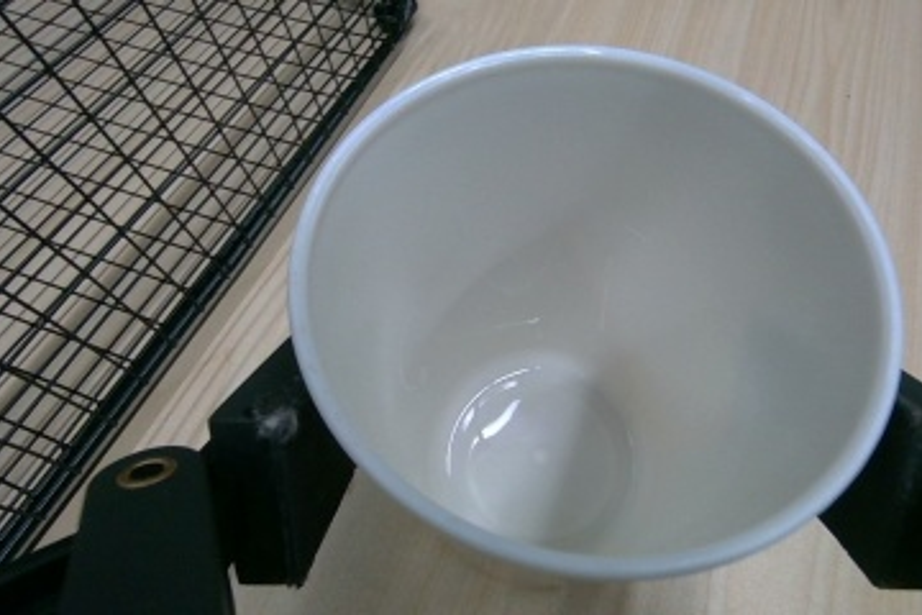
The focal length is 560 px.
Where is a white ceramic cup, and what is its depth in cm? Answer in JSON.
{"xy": [546, 395], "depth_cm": 14.0}
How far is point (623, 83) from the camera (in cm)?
7.0
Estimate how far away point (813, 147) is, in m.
0.062
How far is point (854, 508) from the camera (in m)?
0.073
